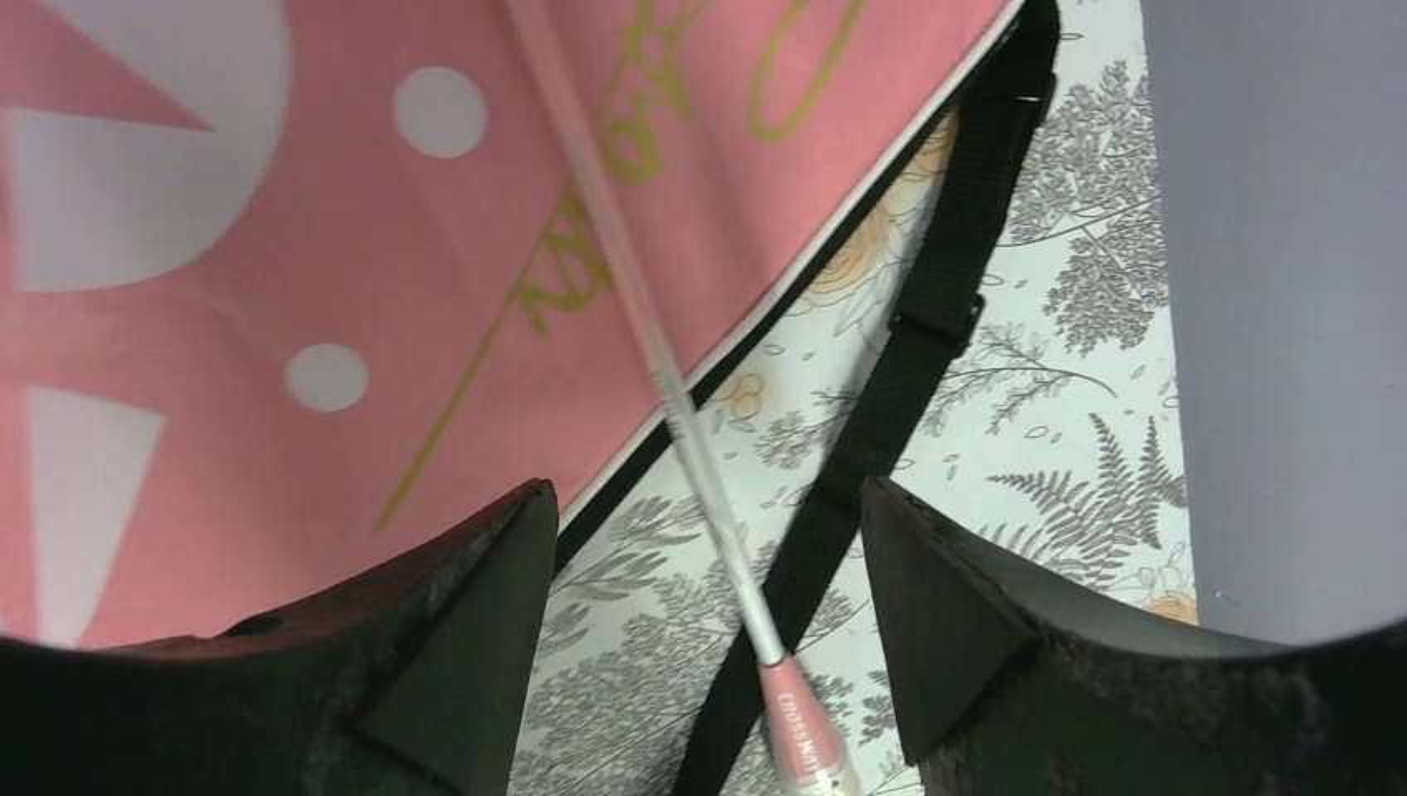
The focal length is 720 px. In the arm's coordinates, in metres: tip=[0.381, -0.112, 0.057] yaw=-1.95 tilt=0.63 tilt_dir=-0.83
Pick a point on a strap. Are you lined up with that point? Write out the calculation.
Strap: pixel (1004, 100)
Where the gripper would land if it went straight down: (671, 445)
Offset right in the image ≈ 0.091 m
Offset up in the image ≈ 0.082 m
Image right, in the arm's axes = (cos(yaw), sin(yaw)) = (cos(-1.95), sin(-1.95)) = (-0.370, -0.929)
Image up, in the arm's axes = (-sin(yaw), cos(yaw)) = (0.929, -0.370)
Move = offset right × image right + offset up × image up = 0.091 × (-0.370, -0.929) + 0.082 × (0.929, -0.370) = (0.043, -0.115) m
Target = tip + move = (0.381, -0.112) + (0.043, -0.115) = (0.424, -0.227) m
Distance to move = √(0.043² + (-0.115)²) = 0.123 m
Lined up (within 0.02 m)? 0.123 ≥ 0.02, so no
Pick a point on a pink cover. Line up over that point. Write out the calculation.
Pink cover: pixel (314, 340)
Where the gripper would land if it went straight down: (671, 445)
Offset right in the image ≈ -0.077 m
Offset up in the image ≈ 0.029 m
Image right, in the arm's axes = (cos(yaw), sin(yaw)) = (cos(-1.95), sin(-1.95)) = (-0.370, -0.929)
Image up, in the arm's axes = (-sin(yaw), cos(yaw)) = (0.929, -0.370)
Move = offset right × image right + offset up × image up = -0.077 × (-0.370, -0.929) + 0.029 × (0.929, -0.370) = (0.055, 0.061) m
Target = tip + move = (0.381, -0.112) + (0.055, 0.061) = (0.436, -0.051) m
Distance to move = √(0.055² + 0.061²) = 0.082 m
Lined up to begin with (within 0.02 m)? 0.082 ≥ 0.02, so no
